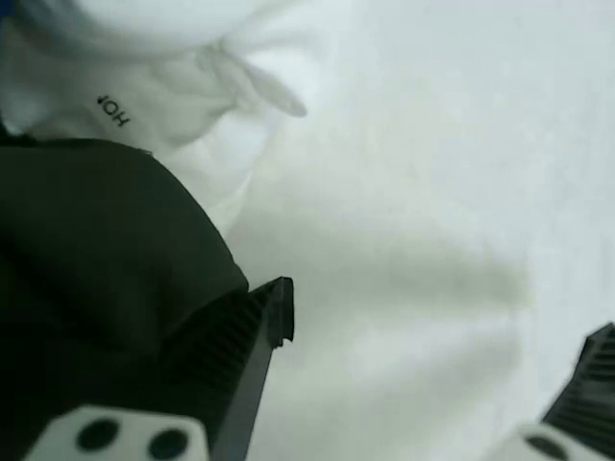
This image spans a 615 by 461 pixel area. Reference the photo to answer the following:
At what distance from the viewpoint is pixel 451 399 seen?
0.131 metres

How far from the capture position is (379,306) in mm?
128

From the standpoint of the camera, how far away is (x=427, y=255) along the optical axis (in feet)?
0.415

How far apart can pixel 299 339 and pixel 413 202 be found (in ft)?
0.172

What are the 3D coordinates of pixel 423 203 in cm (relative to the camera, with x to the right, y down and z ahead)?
(3.1, -0.8, 12.5)

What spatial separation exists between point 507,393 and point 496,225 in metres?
0.051

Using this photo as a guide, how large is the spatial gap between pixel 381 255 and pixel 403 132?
36 millimetres

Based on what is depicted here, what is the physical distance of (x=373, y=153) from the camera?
123 millimetres

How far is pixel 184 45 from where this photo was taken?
119 mm

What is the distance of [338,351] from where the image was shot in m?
0.129

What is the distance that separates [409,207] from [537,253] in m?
0.040

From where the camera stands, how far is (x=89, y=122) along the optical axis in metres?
0.120

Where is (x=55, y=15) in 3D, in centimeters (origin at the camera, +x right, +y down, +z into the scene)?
(-6.8, -5.6, 11.2)

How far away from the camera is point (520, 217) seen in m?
0.125

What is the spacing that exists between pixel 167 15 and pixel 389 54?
0.200 feet

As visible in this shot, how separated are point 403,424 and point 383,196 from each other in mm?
69

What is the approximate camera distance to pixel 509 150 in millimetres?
124

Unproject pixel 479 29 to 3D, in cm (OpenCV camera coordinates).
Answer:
(4.5, -5.6, 12.0)
